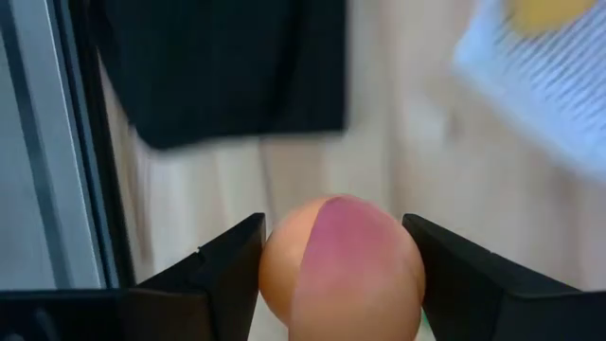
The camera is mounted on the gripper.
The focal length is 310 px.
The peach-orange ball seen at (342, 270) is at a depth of 0.080 meters.
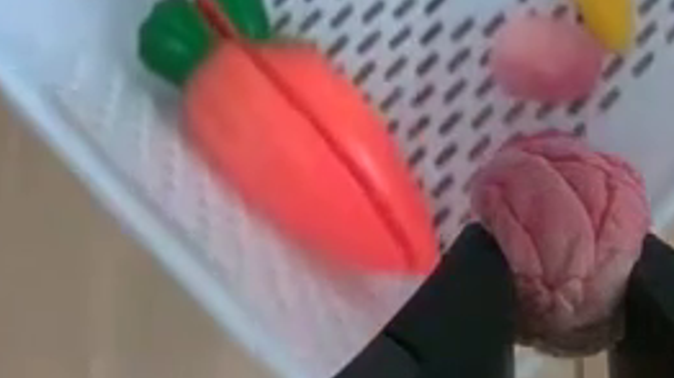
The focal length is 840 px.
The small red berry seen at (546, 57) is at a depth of 0.218 meters.
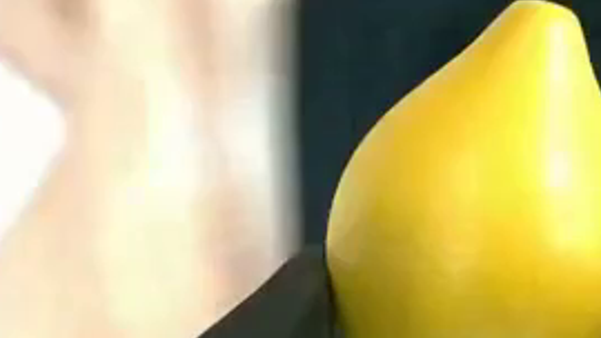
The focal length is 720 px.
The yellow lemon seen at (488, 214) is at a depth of 0.077 meters.
